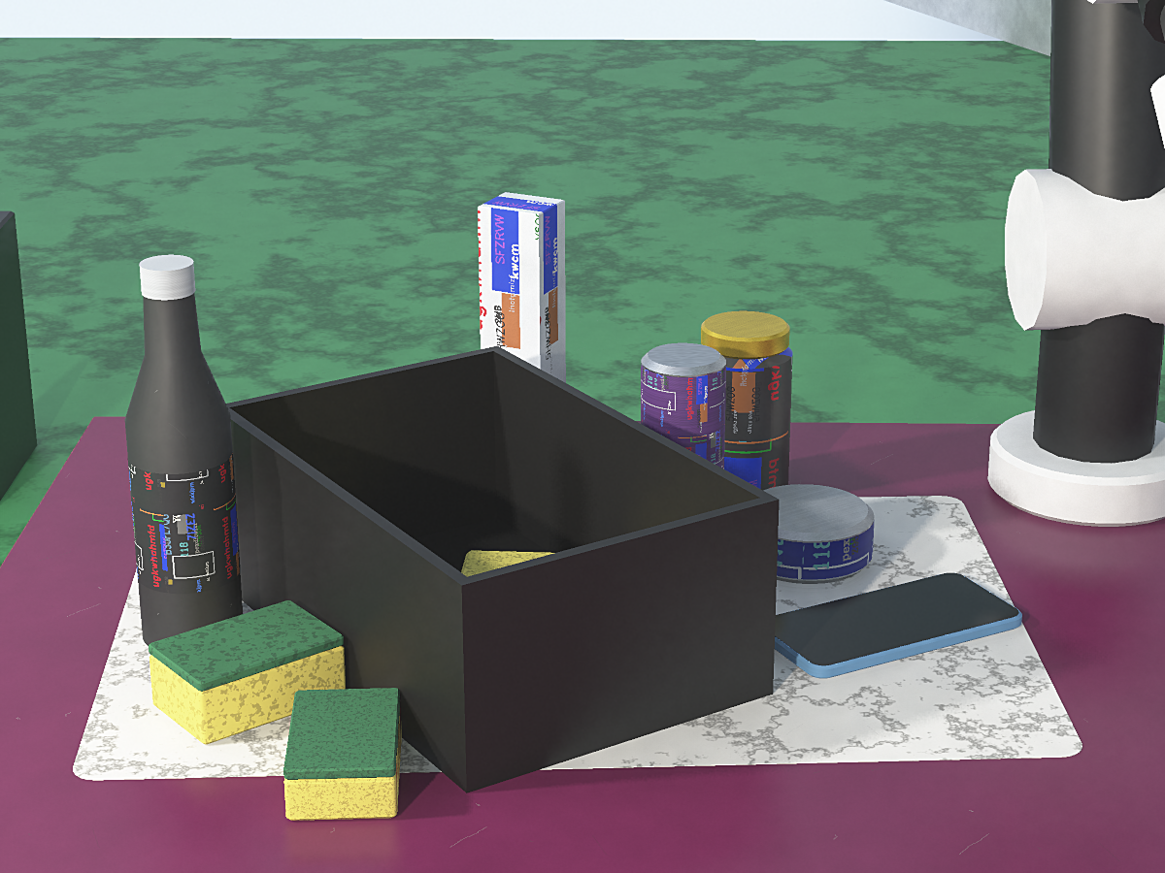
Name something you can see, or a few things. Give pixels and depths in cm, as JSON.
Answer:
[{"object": "bottle", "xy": [180, 466], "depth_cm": 130.8}, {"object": "phone", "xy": [890, 625], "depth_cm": 136.8}]

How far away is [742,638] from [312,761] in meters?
0.254

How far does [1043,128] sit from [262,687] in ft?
13.000

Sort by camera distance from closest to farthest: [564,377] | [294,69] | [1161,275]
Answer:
[1161,275], [564,377], [294,69]

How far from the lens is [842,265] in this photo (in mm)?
4065

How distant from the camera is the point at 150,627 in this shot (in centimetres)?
135.4

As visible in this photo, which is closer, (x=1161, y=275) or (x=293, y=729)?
(x=293, y=729)

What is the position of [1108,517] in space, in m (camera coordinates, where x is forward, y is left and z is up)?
(1.515, -0.345, -0.053)

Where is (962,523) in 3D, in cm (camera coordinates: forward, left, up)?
(152.6, -25.1, -5.7)

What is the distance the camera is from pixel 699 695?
50.20 inches

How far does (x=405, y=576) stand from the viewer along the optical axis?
3.986 feet

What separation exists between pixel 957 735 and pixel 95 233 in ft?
10.622

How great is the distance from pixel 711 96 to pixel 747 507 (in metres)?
4.082

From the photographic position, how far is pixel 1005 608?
1.388 m

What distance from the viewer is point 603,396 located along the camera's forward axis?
3.464 meters

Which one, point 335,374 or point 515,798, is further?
point 335,374

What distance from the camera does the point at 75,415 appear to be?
3.394 m

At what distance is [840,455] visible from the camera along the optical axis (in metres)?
1.638
